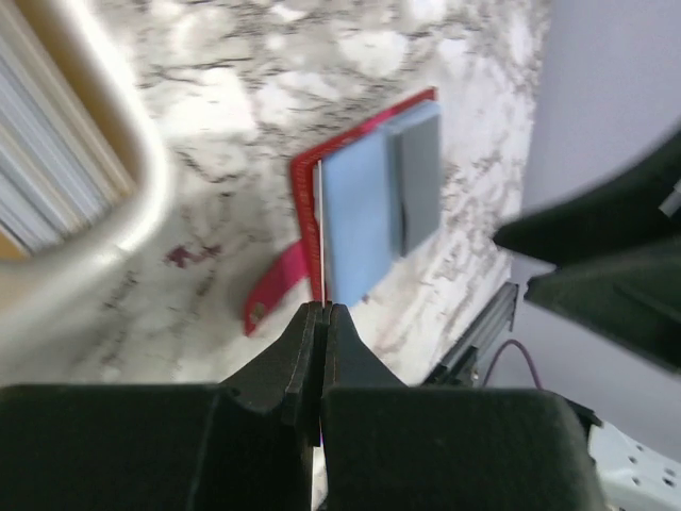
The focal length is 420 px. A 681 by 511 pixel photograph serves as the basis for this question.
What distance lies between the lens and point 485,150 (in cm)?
43.8

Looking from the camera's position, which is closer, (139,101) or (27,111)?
(27,111)

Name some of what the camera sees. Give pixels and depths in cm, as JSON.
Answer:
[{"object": "white tray", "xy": [129, 202], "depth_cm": 7.4}]

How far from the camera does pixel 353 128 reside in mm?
227

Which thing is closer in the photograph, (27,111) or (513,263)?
(27,111)

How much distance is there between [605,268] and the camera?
0.562 ft

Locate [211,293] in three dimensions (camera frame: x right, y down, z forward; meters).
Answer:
(-0.055, 0.013, 0.171)

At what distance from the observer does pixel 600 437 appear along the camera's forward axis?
0.400m

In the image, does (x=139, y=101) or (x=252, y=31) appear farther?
(x=252, y=31)

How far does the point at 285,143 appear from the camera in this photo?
0.189 m

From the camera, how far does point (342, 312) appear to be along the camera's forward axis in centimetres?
13.2

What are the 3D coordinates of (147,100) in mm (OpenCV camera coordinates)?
(-63, -51, 133)

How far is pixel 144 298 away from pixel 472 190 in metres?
0.358

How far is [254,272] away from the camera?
190mm

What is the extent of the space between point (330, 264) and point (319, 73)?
0.309ft

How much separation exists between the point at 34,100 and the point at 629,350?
0.224m

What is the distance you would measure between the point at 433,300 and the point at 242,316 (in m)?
0.248

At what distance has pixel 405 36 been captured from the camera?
257mm
